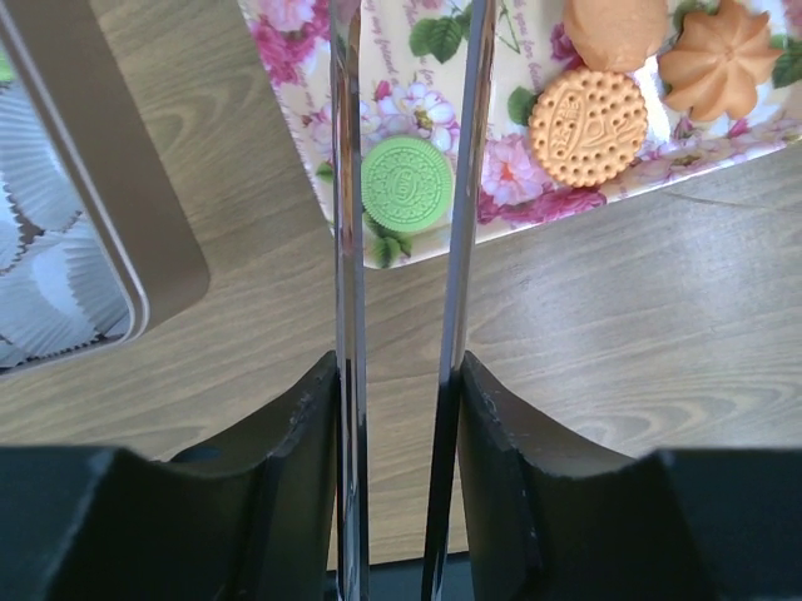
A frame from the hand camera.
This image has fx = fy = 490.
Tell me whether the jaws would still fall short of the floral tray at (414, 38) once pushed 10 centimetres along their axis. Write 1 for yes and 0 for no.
1
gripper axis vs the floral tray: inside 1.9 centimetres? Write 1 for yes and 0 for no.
0
